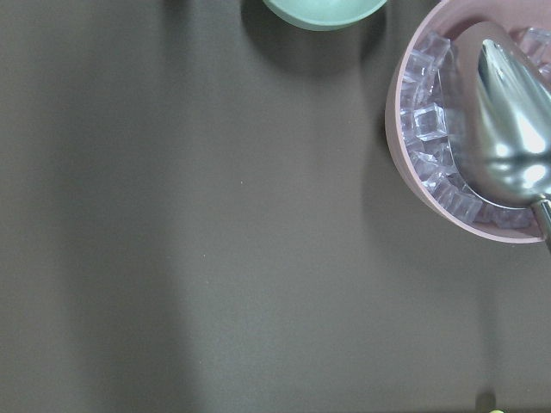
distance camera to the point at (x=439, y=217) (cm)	38.8
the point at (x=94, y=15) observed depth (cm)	34.8
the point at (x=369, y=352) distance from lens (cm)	38.5
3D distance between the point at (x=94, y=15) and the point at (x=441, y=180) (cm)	32.8
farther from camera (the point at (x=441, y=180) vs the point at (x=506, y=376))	point at (x=506, y=376)
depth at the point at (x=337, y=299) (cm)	38.0
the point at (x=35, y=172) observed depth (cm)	34.8
